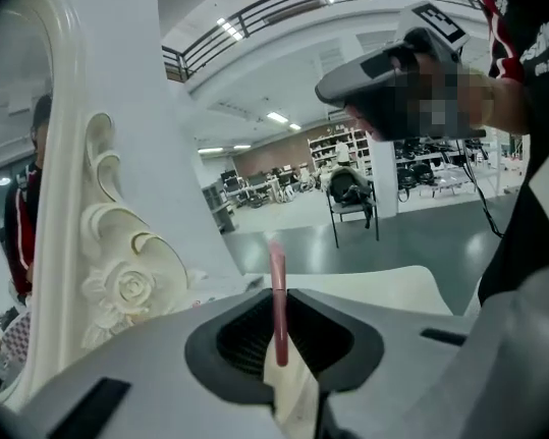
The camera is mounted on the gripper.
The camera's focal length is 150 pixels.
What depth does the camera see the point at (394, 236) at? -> 1451 millimeters or so.
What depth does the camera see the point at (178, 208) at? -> 271 millimeters or so.
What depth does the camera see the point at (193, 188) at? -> 308 millimeters or so.
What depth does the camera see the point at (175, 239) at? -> 254 millimeters or so.
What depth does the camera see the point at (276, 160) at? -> 4383 millimeters or so.
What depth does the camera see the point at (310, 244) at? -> 1960 millimeters or so.
